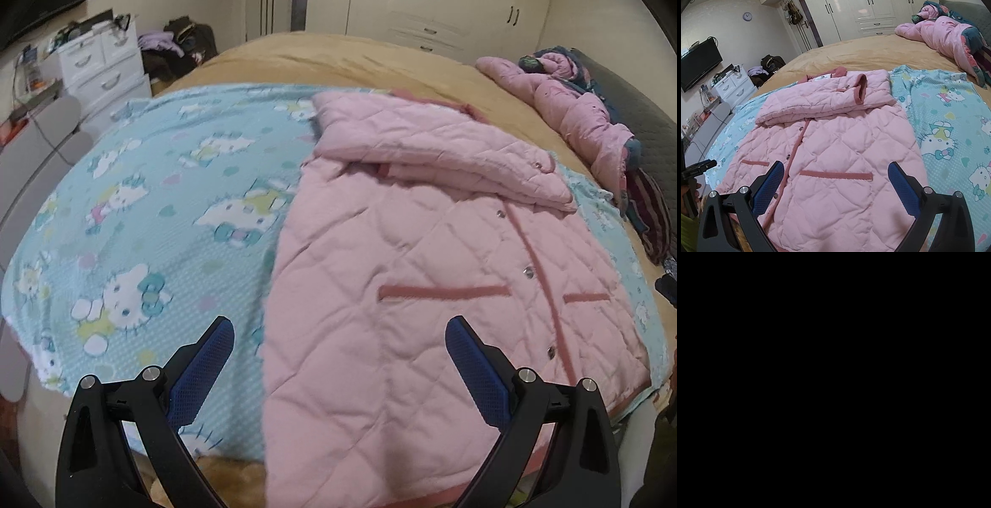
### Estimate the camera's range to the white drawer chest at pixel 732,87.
Along the camera's viewing axis, the white drawer chest at pixel 732,87 is 122.9 centimetres out.

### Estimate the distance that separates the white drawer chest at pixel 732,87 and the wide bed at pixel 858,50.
The white drawer chest at pixel 732,87 and the wide bed at pixel 858,50 sit about 158.9 centimetres from each other.

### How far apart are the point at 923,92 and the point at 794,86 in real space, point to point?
The direct distance between the point at 923,92 and the point at 794,86 works out to 47.2 centimetres.

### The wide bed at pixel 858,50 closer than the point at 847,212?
nope

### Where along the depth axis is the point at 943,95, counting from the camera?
The point at 943,95 is at a depth of 30.5 centimetres.

